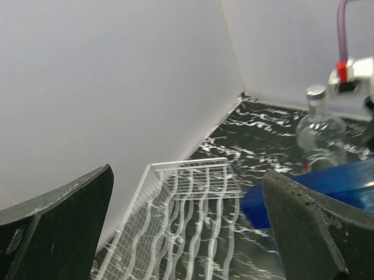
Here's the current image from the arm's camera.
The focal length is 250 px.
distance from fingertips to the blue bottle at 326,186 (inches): 11.2
